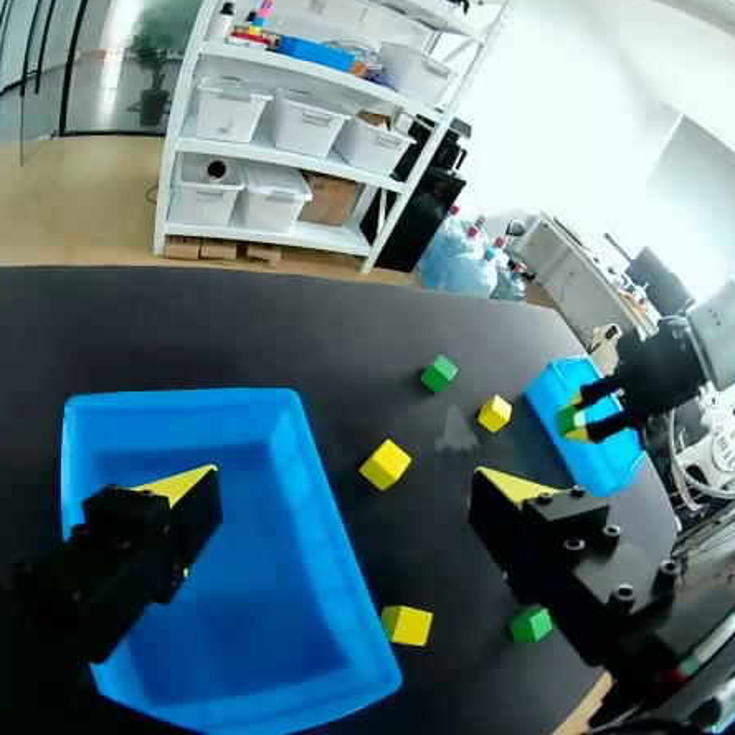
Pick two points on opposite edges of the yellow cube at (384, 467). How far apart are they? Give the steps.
Actual size: about 3.9 cm
Edges: (372, 481), (401, 449)
Size in the image = sqrt((401 - 372)^2 + (481 - 449)^2) = 43 px
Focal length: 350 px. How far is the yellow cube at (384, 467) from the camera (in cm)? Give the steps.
Distance = focal length * actual size / size in the image = 350 * 3.9 / 43 = 31.7 cm
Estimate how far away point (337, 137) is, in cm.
141.1
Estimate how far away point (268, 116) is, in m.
1.239
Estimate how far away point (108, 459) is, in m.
0.217
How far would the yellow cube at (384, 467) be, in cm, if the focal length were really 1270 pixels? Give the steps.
Distance = focal length * actual size / size in the image = 1270 * 3.9 / 43 = 115.2 cm
